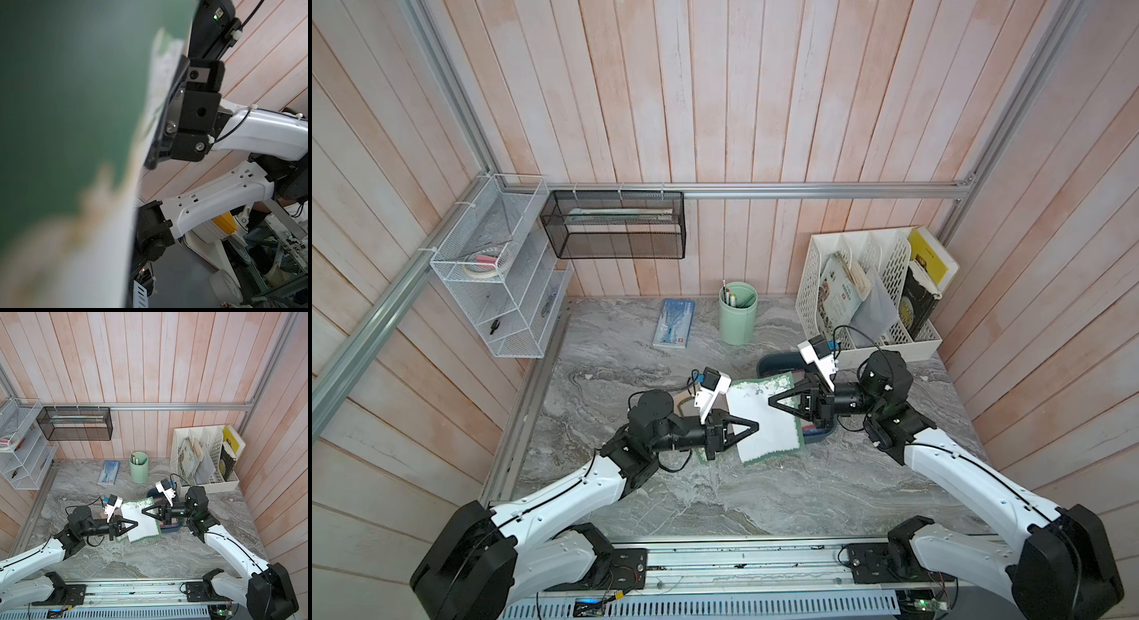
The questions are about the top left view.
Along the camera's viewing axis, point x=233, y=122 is 31 centimeters out.
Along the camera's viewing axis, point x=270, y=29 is 62 centimeters out.
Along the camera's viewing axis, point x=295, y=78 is 67 centimeters out.
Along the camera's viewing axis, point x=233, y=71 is 65 centimeters out.
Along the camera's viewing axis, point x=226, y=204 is 43 centimeters out.
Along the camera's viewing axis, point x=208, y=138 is 20 centimeters out.
